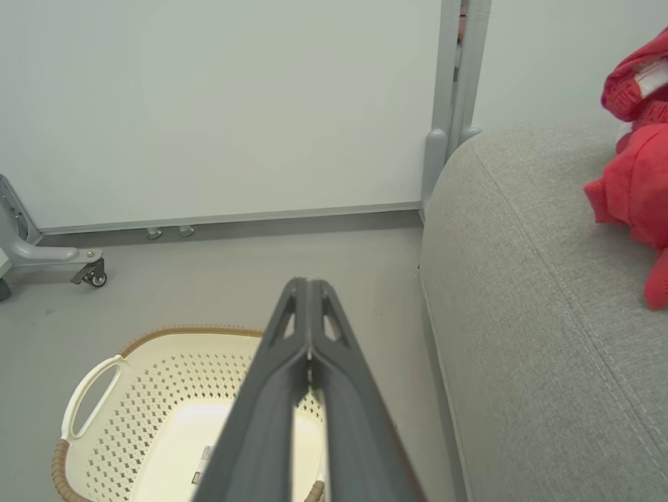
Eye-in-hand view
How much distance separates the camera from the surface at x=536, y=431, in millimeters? approx. 252 millimeters
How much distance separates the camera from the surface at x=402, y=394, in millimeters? approx. 562 millimeters
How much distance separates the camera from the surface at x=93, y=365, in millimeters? approx. 627 millimeters
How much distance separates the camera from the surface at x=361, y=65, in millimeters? approx. 686 millimeters
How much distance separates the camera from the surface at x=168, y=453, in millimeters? approx. 494 millimeters
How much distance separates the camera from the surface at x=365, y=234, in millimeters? approx. 891 millimeters
